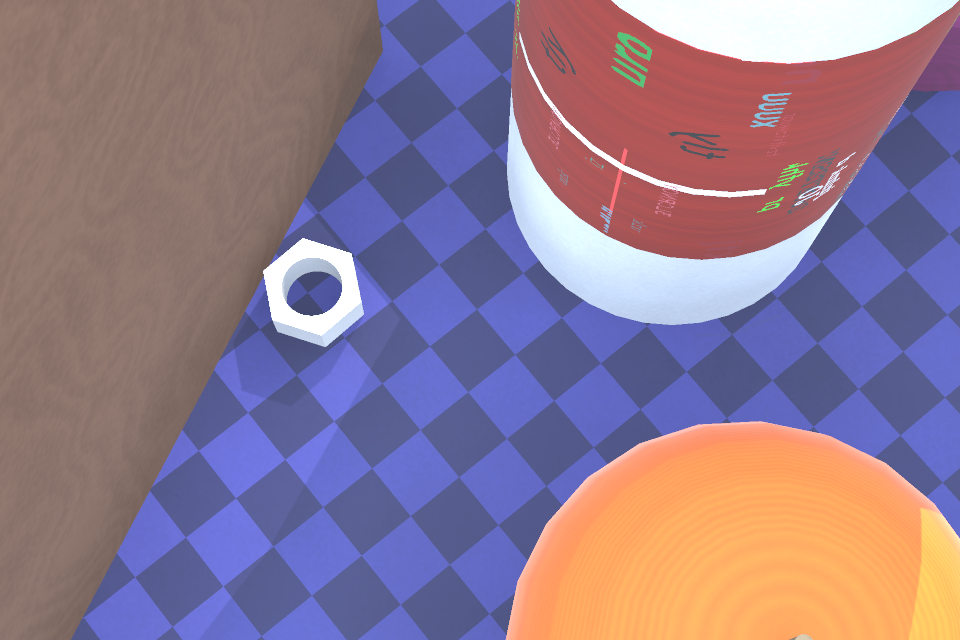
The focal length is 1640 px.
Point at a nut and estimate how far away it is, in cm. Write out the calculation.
Location: (303, 264)
Edge pixels: (302, 238), (324, 346)
Apparent size = sqrt((324 - 302)^2 + (346 - 238)^2) = 110 px
Physical size ≈ 2.0 cm
Distance = focal length * physical size / apparent size = 1640 * 2.0 / 110 = 29.8 cm
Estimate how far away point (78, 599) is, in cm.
27.8
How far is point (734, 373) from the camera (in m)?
0.30
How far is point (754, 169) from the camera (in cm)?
22.3
